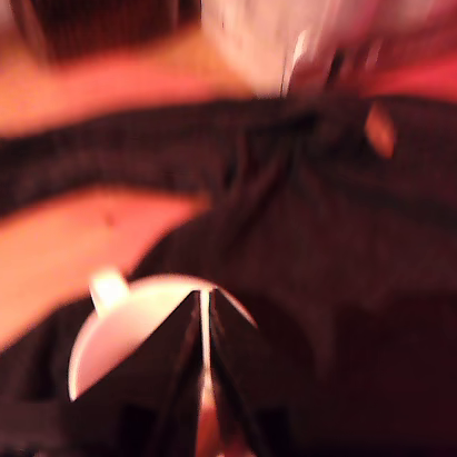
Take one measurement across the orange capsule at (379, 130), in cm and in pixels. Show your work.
Physical size ≈ 4.0 cm
Edge pixels: (373, 102), (386, 158)
Size in the image = √((386 - 373)² + (158 - 102)²) = 57 px
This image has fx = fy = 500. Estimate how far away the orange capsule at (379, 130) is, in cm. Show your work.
Depth = focal length · physical size / size in the image = 500 · 4.0 / 57 = 35.1 cm
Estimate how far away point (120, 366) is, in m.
0.089
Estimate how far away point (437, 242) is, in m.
0.342
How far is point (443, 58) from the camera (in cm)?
46.6
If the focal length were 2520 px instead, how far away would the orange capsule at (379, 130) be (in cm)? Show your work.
Depth = focal length · physical size / size in the image = 2520 · 4.0 / 57 = 176.8 cm
